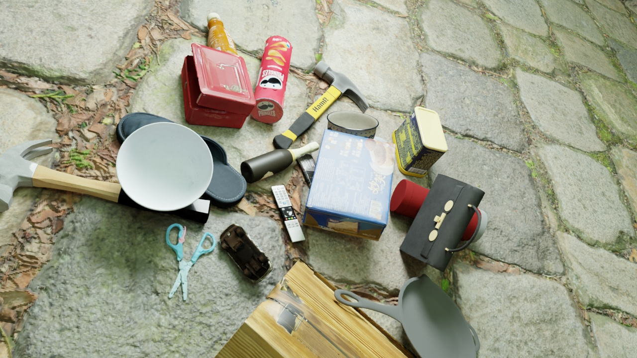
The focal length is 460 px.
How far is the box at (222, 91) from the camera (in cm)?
95.2
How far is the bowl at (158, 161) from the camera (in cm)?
74.4
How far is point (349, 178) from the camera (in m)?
0.879
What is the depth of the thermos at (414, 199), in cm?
101.1
